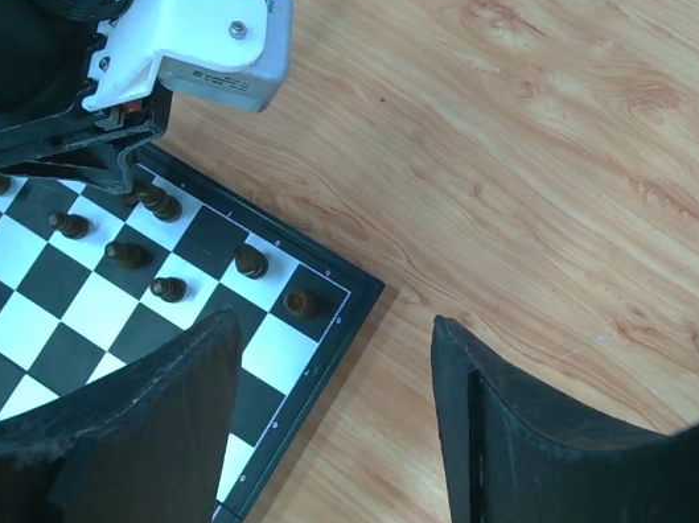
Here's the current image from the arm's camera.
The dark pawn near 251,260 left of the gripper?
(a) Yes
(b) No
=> a
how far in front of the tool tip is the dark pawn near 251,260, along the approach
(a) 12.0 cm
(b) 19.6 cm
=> a
